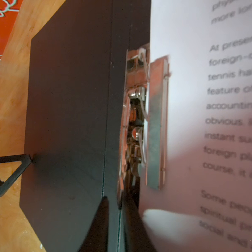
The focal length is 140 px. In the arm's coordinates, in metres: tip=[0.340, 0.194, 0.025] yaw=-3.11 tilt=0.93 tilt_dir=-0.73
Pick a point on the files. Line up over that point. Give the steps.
Files: pixel (247, 104)
Where the gripper would land: (118, 201)
Error right in the picture: about 0.070 m
Error up in the picture: about 0.052 m
Picture right, in the arm's axes = (cos(yaw), sin(yaw)) = (cos(-3.11), sin(-3.11)) = (-1.000, -0.032)
Picture up, in the arm's axes = (-sin(yaw), cos(yaw)) = (0.032, -1.000)
Move = error right * picture right + error up * picture up = 0.070 * (-1.000, -0.032) + 0.052 * (0.032, -1.000) = (-0.068, -0.054) m
New position = tip + move = (0.340, 0.194) + (-0.068, -0.054) = (0.272, 0.140) m
Distance to move = sqrt((-0.068)^2 + (-0.054)^2) = 0.087 m
Lined up already (within 0.02 m)? 0.087 >= 0.02, so no
